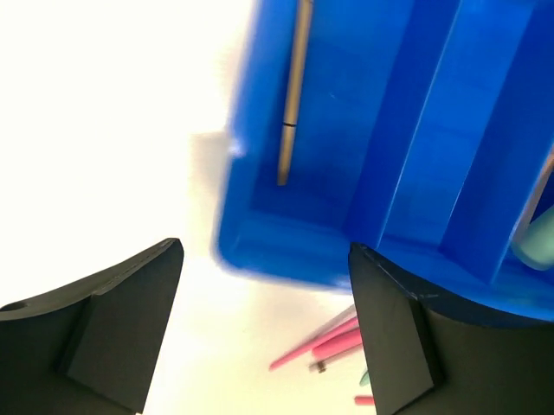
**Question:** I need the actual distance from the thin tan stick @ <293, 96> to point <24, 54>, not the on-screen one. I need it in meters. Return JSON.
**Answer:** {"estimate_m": 0.161}

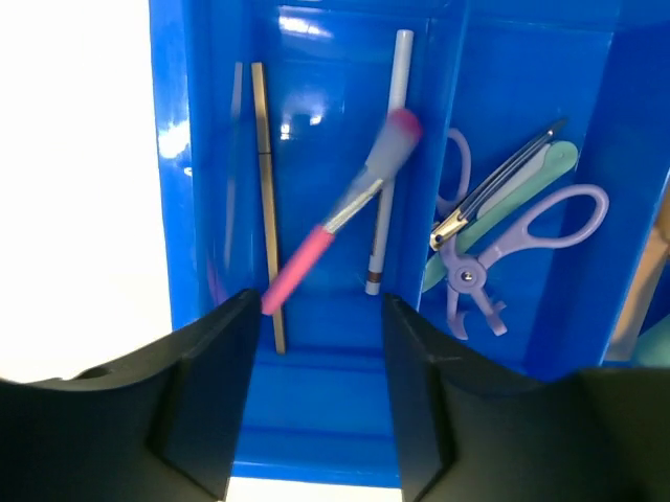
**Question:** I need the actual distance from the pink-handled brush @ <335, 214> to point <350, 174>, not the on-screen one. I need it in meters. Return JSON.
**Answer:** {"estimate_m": 0.028}

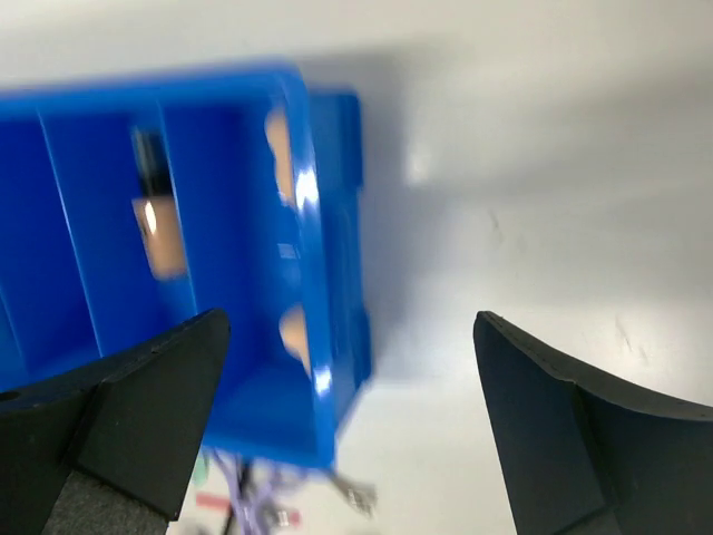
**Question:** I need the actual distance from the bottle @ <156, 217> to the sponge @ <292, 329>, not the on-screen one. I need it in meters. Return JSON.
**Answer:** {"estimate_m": 0.108}

